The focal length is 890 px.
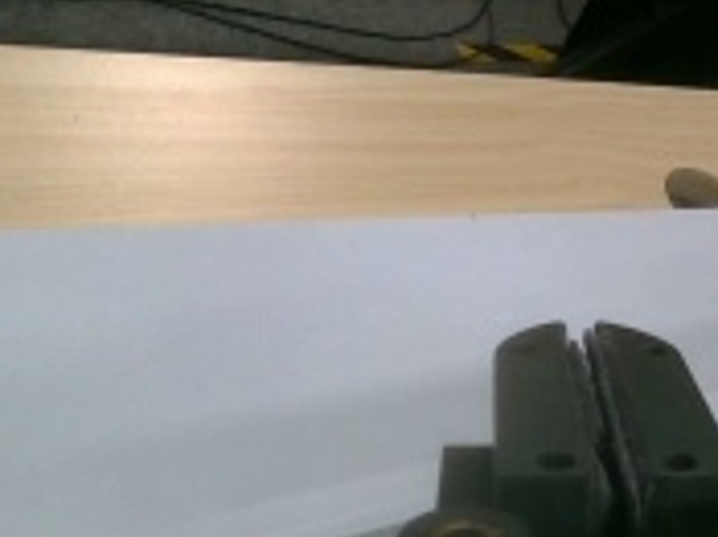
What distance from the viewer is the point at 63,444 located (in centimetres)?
21.6

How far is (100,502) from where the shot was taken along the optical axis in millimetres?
209

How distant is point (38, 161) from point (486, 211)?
160mm

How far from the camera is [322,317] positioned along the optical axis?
0.264m

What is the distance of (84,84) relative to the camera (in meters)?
0.331

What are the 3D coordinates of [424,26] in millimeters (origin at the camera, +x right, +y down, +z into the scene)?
(128, -446, 1696)

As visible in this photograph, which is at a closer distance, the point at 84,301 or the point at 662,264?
the point at 84,301

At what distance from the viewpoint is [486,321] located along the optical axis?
282 mm

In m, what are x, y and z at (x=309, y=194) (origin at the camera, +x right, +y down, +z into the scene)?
(-0.016, -0.026, 0.330)

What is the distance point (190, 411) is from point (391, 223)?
0.328 ft

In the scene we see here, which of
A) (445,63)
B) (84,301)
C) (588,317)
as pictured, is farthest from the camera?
(445,63)

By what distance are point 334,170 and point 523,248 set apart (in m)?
0.079

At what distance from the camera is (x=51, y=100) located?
321 mm

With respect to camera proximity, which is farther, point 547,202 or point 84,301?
point 547,202

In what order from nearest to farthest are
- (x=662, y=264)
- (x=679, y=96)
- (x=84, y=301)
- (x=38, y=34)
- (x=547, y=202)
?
(x=84, y=301), (x=662, y=264), (x=547, y=202), (x=679, y=96), (x=38, y=34)

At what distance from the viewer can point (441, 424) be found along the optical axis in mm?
251

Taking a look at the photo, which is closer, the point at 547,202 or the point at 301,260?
the point at 301,260

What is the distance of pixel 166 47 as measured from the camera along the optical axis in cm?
142.8

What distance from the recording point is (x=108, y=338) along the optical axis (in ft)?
0.782

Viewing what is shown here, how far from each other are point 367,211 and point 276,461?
0.422 ft

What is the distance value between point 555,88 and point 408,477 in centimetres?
25.4

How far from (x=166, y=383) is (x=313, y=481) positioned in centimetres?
4.5

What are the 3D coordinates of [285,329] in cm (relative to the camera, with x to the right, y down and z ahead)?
(-2.0, 1.8, 25.7)
